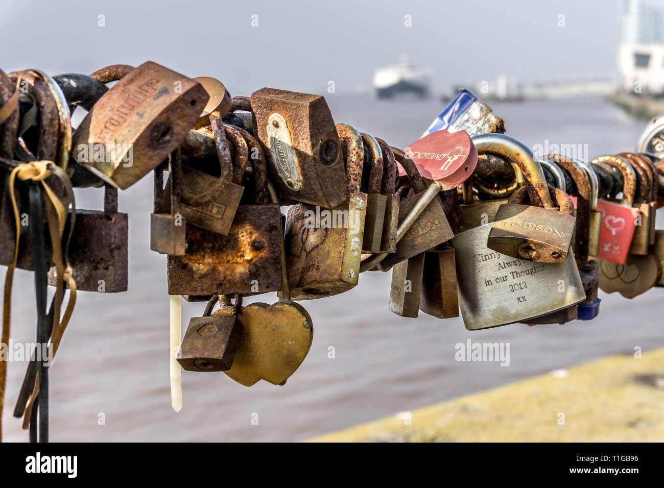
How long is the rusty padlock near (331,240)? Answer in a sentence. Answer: Judging from the image, the rusty padlock near (331,240) is about 8.4 cm long.
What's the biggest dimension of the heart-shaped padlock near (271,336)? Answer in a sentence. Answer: A ruler laid along the heart-shaped padlock near (271,336) would read about 9.5 cm.
